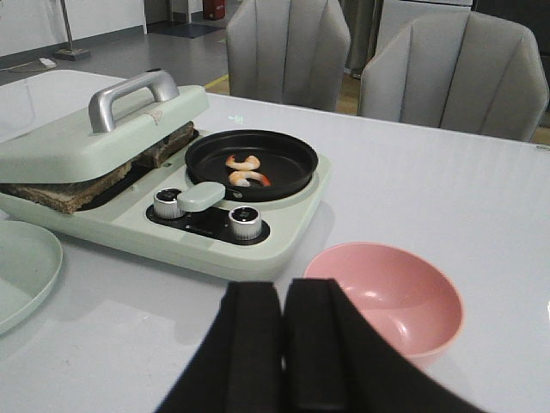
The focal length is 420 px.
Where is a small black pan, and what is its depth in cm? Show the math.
Position in the image: (292, 168)
Edge pixels: (186, 166), (316, 166)
Span in pixels = 316 − 186 = 130 px
Physical span ≈ 15.2 cm
Distance = focal length × physical span / span in pixels = 420 × 15.2 / 130 = 49.1 cm
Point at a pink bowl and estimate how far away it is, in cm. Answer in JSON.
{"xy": [387, 298], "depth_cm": 39.6}
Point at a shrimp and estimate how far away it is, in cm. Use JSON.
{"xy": [240, 180], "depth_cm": 49.1}
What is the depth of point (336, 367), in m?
0.077
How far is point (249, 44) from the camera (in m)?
1.707
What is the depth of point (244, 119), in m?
0.844
